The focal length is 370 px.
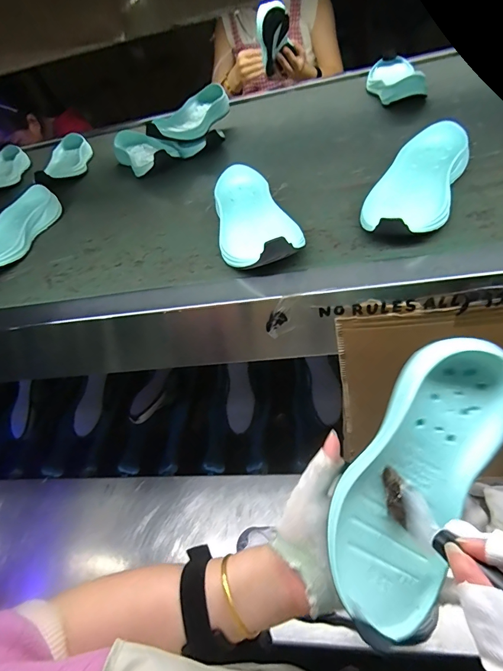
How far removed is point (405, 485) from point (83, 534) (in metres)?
0.61

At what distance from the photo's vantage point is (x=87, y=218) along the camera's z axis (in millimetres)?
610

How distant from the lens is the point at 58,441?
0.86 metres

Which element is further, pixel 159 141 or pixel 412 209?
pixel 159 141

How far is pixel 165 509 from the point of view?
654 mm

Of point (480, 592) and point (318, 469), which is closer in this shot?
point (480, 592)

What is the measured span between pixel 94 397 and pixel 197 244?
0.57 metres

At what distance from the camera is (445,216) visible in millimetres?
383

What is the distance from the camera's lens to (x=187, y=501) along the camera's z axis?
0.66m

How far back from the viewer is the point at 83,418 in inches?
34.13

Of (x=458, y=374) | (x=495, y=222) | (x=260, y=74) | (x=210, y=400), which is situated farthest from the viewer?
(x=260, y=74)

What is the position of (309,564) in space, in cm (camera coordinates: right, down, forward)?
(4.4, 17.3, 28.0)

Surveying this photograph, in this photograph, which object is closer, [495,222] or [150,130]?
[495,222]

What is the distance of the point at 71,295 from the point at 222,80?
39.21 inches

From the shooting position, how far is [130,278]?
450mm

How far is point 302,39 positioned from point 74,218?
0.94 metres

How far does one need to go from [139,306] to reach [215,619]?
29.1 cm

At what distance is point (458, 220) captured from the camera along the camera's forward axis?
39.1 cm

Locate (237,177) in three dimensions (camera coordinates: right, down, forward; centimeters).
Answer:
(-1.9, -21.1, 49.2)

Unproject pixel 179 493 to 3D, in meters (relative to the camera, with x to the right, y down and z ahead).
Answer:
(-0.130, 0.286, 0.668)

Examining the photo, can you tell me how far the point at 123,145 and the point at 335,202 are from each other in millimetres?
503

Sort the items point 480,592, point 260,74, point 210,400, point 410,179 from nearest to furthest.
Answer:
1. point 480,592
2. point 410,179
3. point 210,400
4. point 260,74

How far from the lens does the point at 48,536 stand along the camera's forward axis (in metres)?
0.66
